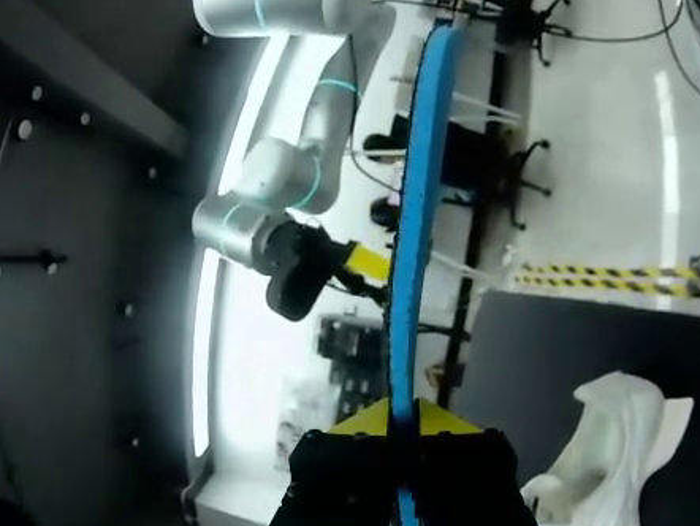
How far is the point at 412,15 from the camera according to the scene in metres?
3.074

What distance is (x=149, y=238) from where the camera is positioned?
2952 millimetres

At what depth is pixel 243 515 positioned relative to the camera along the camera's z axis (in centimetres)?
271.2

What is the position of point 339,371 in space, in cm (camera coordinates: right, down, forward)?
(-10.7, 93.2, 279.1)

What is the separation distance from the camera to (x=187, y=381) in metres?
2.835

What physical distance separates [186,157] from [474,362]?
3.100 metres

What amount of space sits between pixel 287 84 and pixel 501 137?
2268 millimetres

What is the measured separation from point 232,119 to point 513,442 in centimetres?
324.8

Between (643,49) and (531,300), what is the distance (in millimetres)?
1590

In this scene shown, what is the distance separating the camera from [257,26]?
266 mm

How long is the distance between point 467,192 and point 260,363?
8.262ft

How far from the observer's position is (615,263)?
114.6 centimetres

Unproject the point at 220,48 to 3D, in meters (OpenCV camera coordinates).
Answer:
(-1.518, -2.318, 2.931)

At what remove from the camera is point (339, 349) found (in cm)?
277.6

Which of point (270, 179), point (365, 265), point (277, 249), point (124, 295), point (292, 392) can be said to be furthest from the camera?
point (292, 392)

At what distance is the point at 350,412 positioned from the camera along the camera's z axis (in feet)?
9.045

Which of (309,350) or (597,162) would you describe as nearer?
(597,162)

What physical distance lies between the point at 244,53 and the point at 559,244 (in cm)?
346.6

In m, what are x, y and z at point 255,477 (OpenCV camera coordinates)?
(-1.228, 2.493, 3.279)

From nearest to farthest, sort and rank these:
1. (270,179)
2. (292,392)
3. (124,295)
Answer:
1. (270,179)
2. (124,295)
3. (292,392)

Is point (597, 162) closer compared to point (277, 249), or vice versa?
point (277, 249)

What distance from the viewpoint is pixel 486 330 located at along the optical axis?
76.4 cm

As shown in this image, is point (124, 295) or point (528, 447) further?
point (124, 295)
